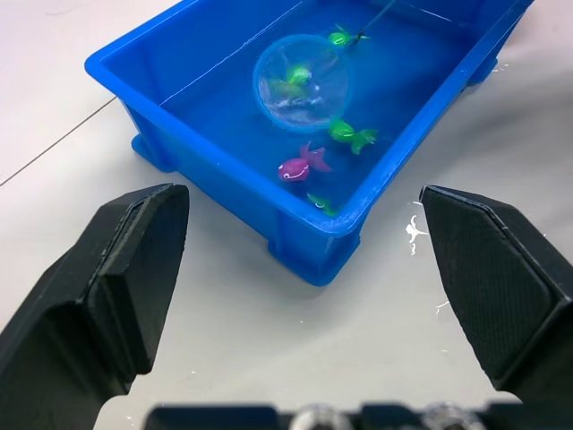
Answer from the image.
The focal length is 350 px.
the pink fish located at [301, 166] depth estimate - 23.7 cm.
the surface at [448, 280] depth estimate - 8.5 cm.
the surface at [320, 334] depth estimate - 20.6 cm.
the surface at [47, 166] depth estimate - 26.9 cm.
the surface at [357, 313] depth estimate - 21.1 cm.
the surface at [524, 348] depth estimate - 6.1 cm.
